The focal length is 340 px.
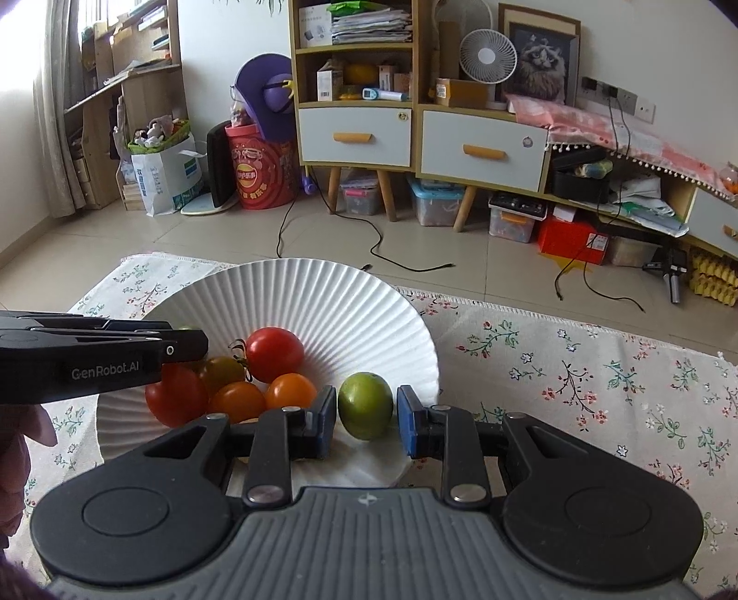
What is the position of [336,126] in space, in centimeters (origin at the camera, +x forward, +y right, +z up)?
(91.9, -8.8, 56.1)

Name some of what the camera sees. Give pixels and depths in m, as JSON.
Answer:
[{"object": "green fruit", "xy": [366, 405], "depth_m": 0.127}, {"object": "flowered tablecloth", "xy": [577, 369], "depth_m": 0.221}, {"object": "white ribbed plate", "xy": [323, 296], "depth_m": 0.242}]

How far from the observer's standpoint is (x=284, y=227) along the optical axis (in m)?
1.102

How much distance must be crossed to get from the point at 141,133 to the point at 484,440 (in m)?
1.620

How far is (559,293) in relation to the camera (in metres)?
0.813

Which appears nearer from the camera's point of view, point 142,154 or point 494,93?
point 494,93

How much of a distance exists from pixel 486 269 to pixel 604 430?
30.29 inches

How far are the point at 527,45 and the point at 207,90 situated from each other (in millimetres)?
1313

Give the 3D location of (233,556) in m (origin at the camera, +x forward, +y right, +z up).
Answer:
(0.039, -0.020, -0.036)

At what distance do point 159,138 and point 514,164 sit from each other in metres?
1.334

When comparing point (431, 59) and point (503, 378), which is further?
point (431, 59)

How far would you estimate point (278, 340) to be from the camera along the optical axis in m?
0.202

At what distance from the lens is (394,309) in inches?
8.47

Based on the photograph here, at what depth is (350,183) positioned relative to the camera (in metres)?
1.089

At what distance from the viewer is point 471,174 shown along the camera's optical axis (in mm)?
900

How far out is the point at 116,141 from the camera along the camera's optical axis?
3.660 ft

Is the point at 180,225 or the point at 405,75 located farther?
the point at 180,225

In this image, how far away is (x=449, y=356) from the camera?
9.26 inches
